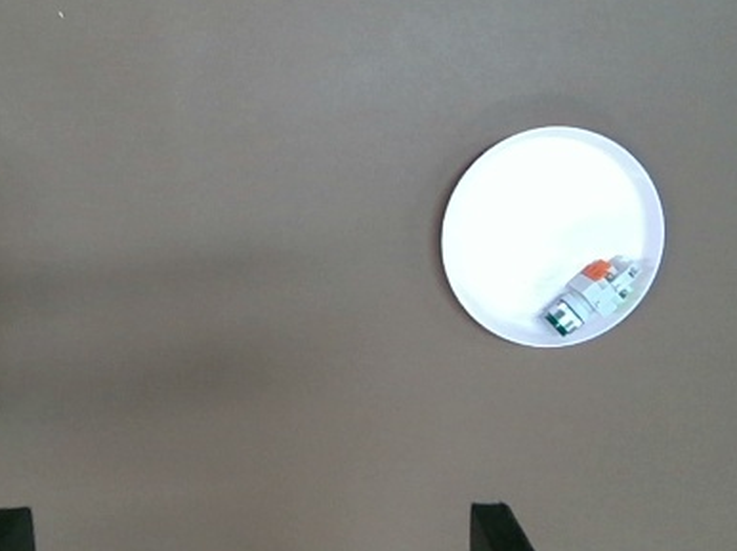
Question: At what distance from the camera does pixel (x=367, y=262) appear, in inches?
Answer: roughly 25.0 in

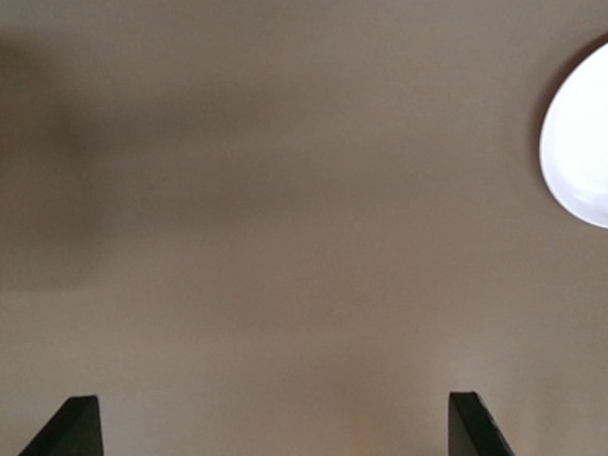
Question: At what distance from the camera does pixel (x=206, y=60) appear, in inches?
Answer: roughly 18.7 in

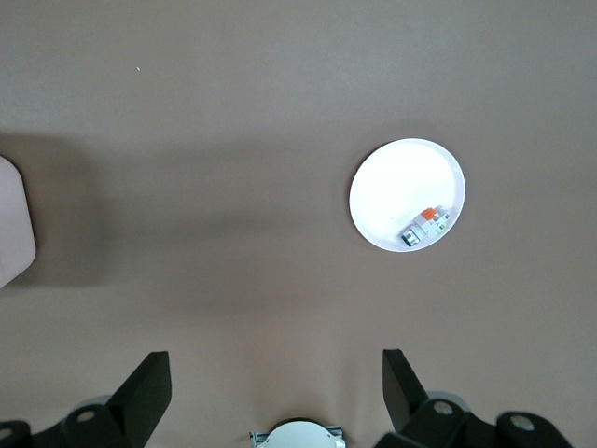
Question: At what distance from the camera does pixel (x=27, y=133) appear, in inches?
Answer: roughly 21.1 in

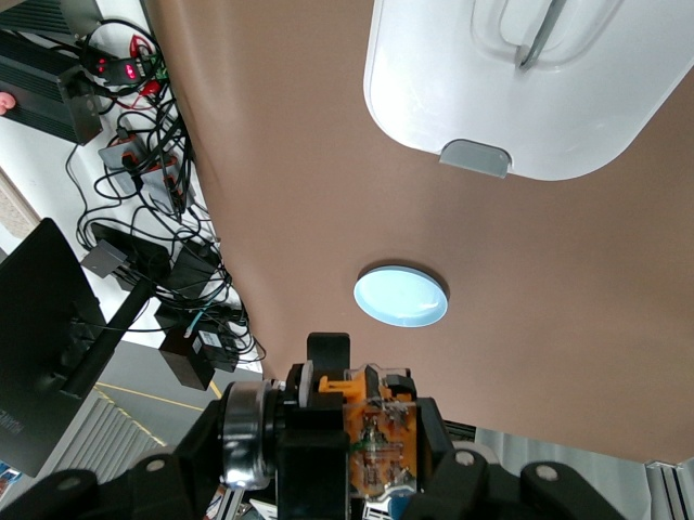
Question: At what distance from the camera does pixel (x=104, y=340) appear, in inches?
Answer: roughly 34.3 in

